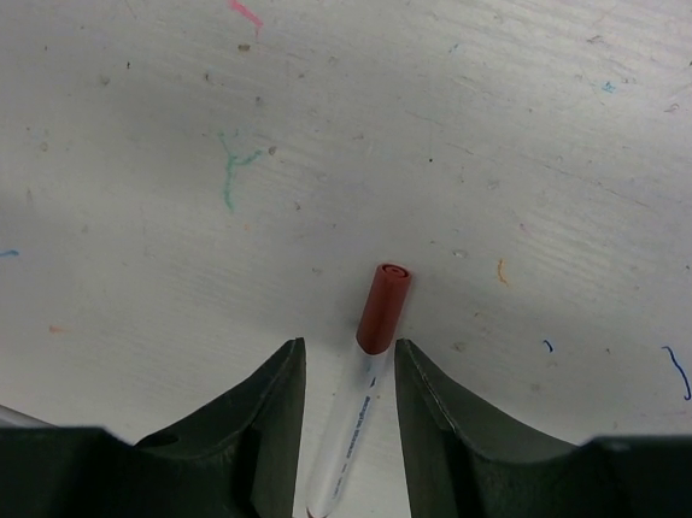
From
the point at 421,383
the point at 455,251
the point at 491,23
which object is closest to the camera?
the point at 421,383

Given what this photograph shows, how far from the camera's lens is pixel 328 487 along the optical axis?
20.4 centimetres

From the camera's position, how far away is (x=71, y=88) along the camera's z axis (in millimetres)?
161

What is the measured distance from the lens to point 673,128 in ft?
0.43

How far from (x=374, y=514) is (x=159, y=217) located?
15.5 centimetres

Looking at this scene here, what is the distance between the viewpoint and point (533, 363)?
16.6cm

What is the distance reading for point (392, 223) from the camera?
158mm

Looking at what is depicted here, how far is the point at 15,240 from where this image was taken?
188 mm

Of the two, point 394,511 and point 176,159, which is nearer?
point 176,159

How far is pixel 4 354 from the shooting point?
0.21 m

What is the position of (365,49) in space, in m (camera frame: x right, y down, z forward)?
(0.006, -0.062, 0.140)

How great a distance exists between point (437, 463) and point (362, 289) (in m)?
0.09

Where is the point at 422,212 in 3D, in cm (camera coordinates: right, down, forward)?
(2.5, -1.5, 15.5)

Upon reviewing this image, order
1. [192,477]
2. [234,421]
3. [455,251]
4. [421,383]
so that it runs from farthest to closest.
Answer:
1. [455,251]
2. [421,383]
3. [234,421]
4. [192,477]

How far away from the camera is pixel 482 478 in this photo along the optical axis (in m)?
0.06

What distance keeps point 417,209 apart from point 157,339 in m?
0.12

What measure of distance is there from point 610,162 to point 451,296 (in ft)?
0.21

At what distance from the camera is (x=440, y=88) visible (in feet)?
0.46

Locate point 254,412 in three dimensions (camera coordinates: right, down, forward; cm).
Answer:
(-1.6, 2.7, 8.4)

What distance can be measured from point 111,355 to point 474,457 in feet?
0.59

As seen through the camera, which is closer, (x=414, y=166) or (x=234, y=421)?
(x=234, y=421)

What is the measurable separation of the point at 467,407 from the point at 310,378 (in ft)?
0.34
